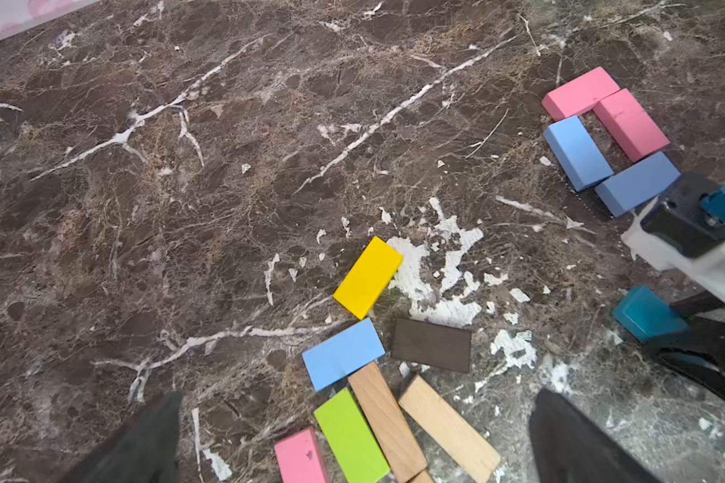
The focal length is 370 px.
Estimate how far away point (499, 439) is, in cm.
27.5
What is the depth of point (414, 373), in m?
0.29
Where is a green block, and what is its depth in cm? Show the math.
Location: (357, 452)
Opposite edges: (333, 451), (372, 432)
Apparent size = sqrt((372 - 333)^2 + (451 - 432)^2) = 43 px
True size: about 3.1 cm
Distance = focal length * true size / apparent size = 370 * 3.1 / 43 = 26.7 cm
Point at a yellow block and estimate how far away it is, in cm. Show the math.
Location: (379, 261)
Opposite edges: (347, 308), (389, 247)
Apparent size = sqrt((389 - 347)^2 + (308 - 247)^2) = 74 px
True size: about 5.8 cm
Distance = focal length * true size / apparent size = 370 * 5.8 / 74 = 29.0 cm
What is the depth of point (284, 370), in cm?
30.2
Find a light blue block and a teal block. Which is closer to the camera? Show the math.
Light blue block: pixel (581, 160), depth: about 32.6 cm
Teal block: pixel (644, 311), depth: about 28.1 cm
Compare the depths: 28.1 < 32.6
Closer: teal block
